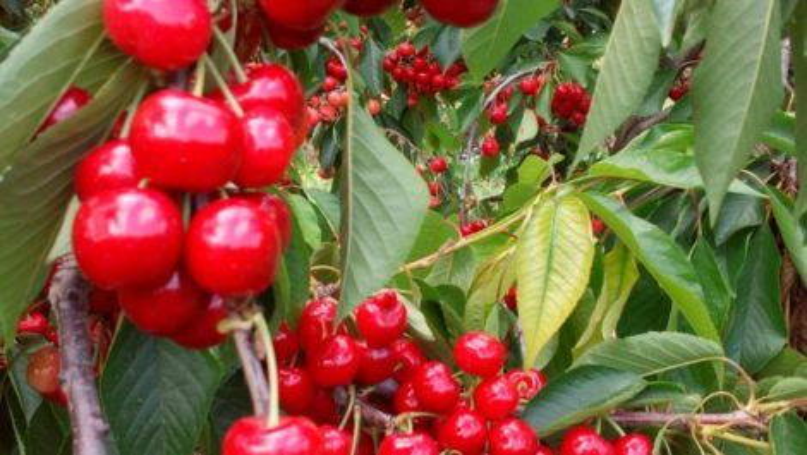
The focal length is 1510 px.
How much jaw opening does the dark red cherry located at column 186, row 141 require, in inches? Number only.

0.9

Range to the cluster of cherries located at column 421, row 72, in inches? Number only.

73.0

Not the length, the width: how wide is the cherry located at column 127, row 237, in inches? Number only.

0.9

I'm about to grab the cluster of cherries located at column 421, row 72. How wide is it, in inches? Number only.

3.8

